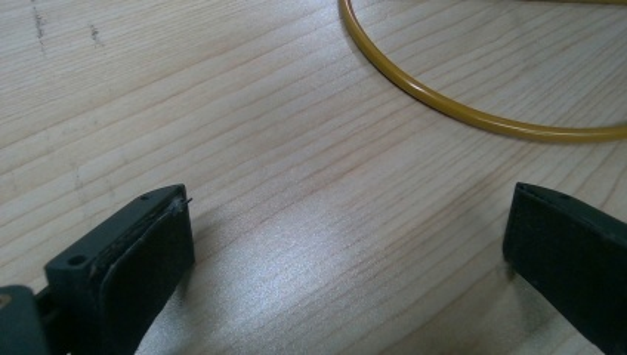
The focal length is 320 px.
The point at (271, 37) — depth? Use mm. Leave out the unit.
137

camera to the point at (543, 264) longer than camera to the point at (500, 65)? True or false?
False

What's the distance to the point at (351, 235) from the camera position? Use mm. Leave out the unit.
98

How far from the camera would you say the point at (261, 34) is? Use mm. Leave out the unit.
138

